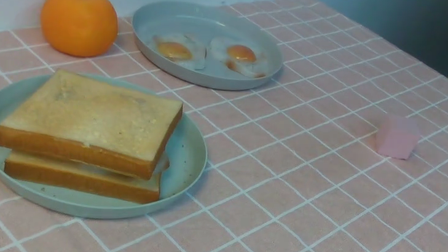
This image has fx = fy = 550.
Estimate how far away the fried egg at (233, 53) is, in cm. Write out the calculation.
True span ≈ 8.0 cm
Edges: (209, 43), (267, 68)
Span in the image = √((267 - 209)² + (68 - 43)²) = 63 px
Distance from the camera = focal length · true span / span in the image = 550 · 8.0 / 63 = 69.8 cm
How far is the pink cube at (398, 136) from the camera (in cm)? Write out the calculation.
True span ≈ 4.4 cm
Edges: (377, 132), (418, 140)
Span in the image = √((418 - 377)² + (140 - 132)²) = 42 px
Distance from the camera = focal length · true span / span in the image = 550 · 4.4 / 42 = 57.6 cm
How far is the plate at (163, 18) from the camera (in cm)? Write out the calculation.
True span ≈ 18.2 cm
Edges: (133, 20), (277, 72)
Span in the image = √((277 - 133)² + (72 - 20)²) = 153 px
Distance from the camera = focal length · true span / span in the image = 550 · 18.2 / 153 = 65.4 cm
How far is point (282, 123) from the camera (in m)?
0.60
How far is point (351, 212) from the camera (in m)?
0.52
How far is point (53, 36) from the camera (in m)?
0.57
